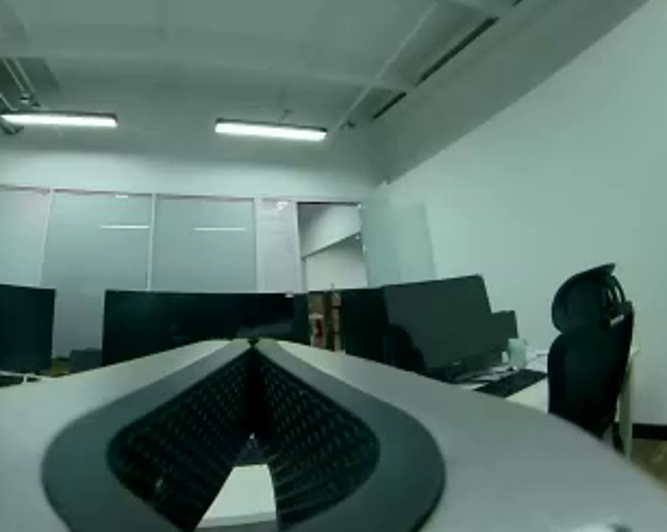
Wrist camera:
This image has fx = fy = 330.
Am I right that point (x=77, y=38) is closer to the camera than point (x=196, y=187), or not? Yes
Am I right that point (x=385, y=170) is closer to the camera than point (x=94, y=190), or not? No
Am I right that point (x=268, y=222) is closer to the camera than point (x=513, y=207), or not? No
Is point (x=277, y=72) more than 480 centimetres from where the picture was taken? No
